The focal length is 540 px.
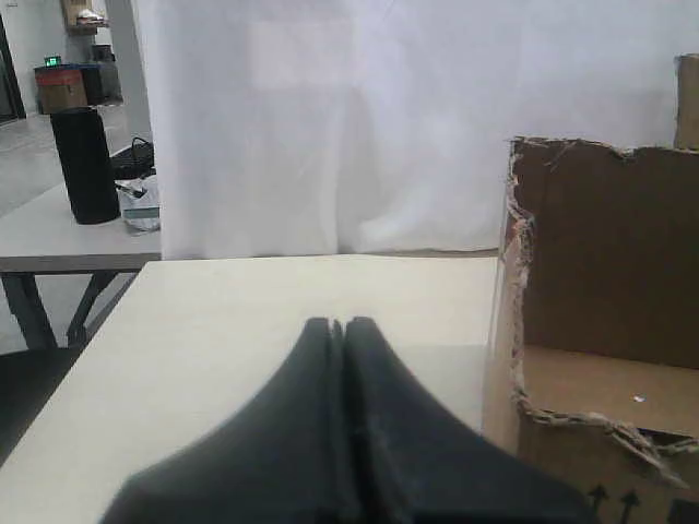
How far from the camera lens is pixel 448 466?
63 millimetres

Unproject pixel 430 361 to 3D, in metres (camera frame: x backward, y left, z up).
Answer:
(-0.488, -0.076, -0.113)

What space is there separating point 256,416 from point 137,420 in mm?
415

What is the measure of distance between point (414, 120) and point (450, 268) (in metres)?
0.183

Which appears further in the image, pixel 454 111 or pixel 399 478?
pixel 454 111

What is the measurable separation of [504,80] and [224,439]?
624 millimetres

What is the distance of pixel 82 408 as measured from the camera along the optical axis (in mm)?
456

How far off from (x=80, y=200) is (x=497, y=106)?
0.687 meters

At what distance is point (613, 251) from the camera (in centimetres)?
40.4

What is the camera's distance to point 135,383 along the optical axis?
48.3 centimetres

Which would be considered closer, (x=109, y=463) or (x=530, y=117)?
(x=109, y=463)

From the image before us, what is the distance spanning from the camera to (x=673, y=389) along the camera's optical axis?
1.365ft

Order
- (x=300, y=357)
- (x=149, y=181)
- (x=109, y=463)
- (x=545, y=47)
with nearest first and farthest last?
(x=300, y=357), (x=109, y=463), (x=545, y=47), (x=149, y=181)

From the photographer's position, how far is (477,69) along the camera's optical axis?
61.6 centimetres

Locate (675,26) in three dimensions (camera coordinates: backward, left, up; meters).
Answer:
(-0.601, -0.363, 0.234)

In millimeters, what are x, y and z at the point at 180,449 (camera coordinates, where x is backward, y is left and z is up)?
(-405, 125, -158)

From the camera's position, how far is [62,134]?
0.867 meters

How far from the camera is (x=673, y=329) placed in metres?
0.425

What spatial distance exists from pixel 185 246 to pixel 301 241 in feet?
0.507

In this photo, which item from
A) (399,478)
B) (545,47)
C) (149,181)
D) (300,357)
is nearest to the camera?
(399,478)

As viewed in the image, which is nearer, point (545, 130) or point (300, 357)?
point (300, 357)

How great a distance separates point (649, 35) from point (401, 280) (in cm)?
38.9

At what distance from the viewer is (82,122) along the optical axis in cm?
86.5
